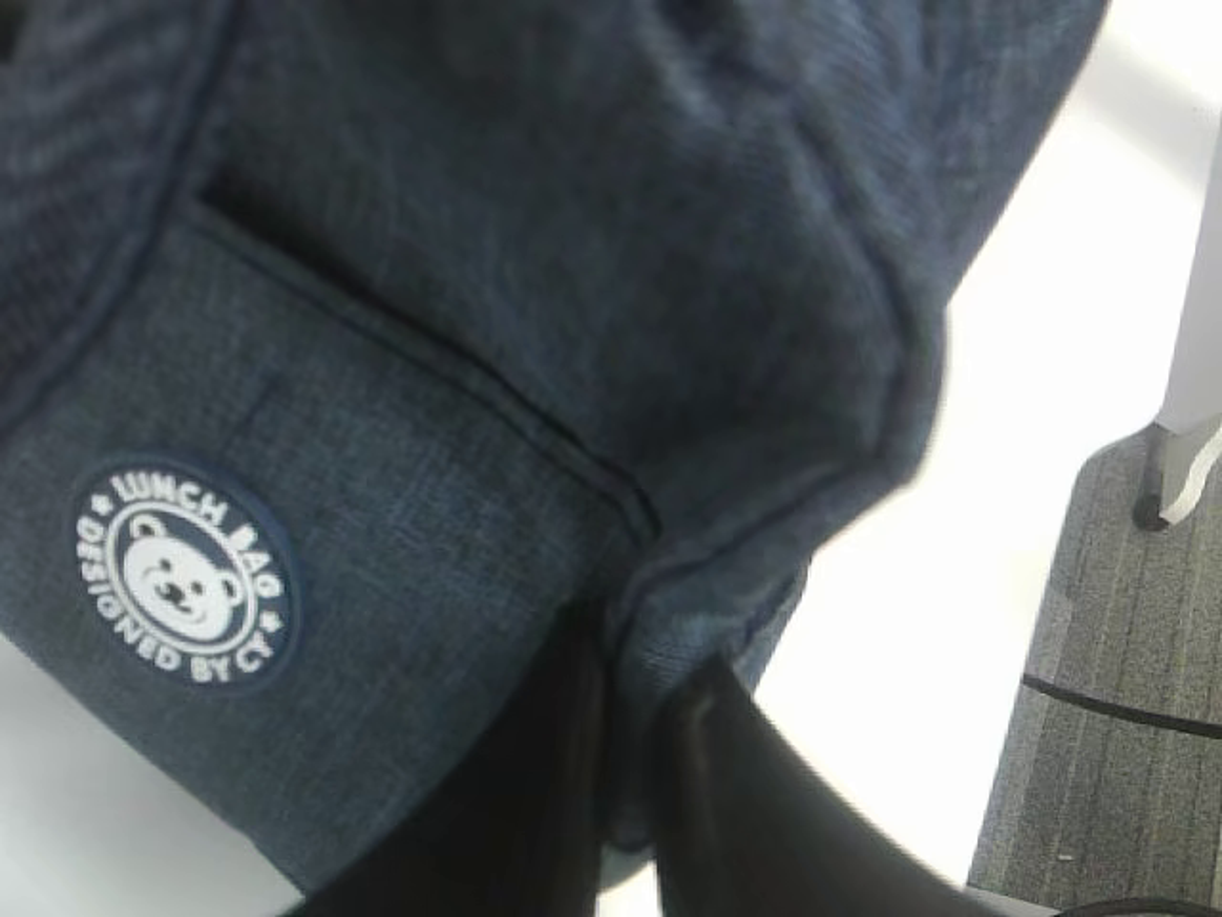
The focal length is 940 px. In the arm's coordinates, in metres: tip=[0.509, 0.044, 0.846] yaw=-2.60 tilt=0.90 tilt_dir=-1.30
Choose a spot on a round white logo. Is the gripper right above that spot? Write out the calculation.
Round white logo: pixel (182, 575)
Going straight down, the gripper lands at: (628, 675)
Gap right in the image ≈ -0.058 m
Gap up in the image ≈ 0.015 m
Image right, in the arm's axes = (cos(yaw), sin(yaw)) = (cos(-2.60), sin(-2.60)) = (-0.857, -0.516)
Image up, in the arm's axes = (-sin(yaw), cos(yaw)) = (0.516, -0.857)
Move = gap right × image right + gap up × image up = -0.058 × (-0.857, -0.516) + 0.015 × (0.516, -0.857) = (0.057, 0.017) m
New position = tip + move = (0.509, 0.044) + (0.057, 0.017) = (0.566, 0.061) m
Length of the move = √(0.057² + 0.017²) = 0.059 m
Lined up (within 0.02 m)? 0.059 ≥ 0.02, so no
